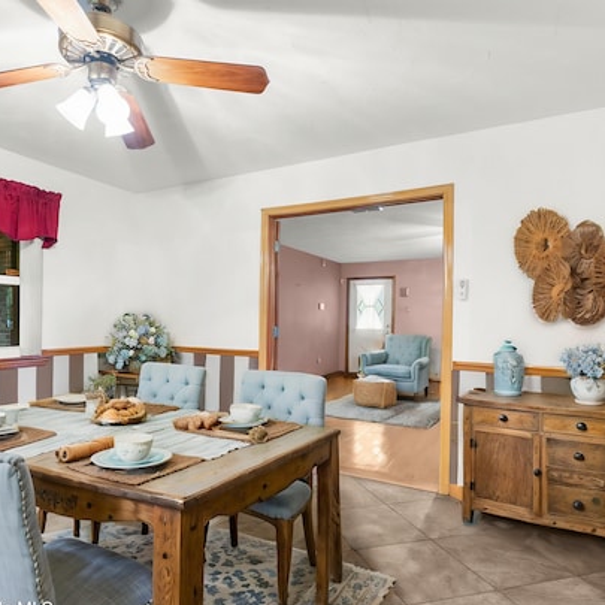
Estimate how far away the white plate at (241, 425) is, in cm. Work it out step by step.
Opposite edges: (220, 423), (268, 422)
True size: about 19.8 cm
Size in the image = sqrt((268 - 220)^2 + (423 - 422)^2) = 48 px
Focal length: about 480 px
Distance = focal length * true size / size in the image = 480 * 19.8 / 48 = 198.0 cm
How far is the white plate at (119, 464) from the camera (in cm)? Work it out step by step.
Opposite edges: (90, 459), (171, 458)
True size: about 25.1 cm
Size in the image = sqrt((171 - 90)^2 + (459 - 458)^2) = 81 px
Distance = focal length * true size / size in the image = 480 * 25.1 / 81 = 148.7 cm
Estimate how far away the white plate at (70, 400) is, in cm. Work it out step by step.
Opposite edges: (54, 399), (85, 399)
True size: about 16.0 cm
Size in the image = 85 - 54 = 31 px
Distance = focal length * true size / size in the image = 480 * 16.0 / 31 = 247.7 cm
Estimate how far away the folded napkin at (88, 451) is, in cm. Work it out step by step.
Opposite edges: (55, 456), (114, 443)
True size: about 19.4 cm
Size in the image = sqrt((114 - 55)^2 + (456 - 443)^2) = 60 px
Distance = focal length * true size / size in the image = 480 * 19.4 / 60 = 155.2 cm
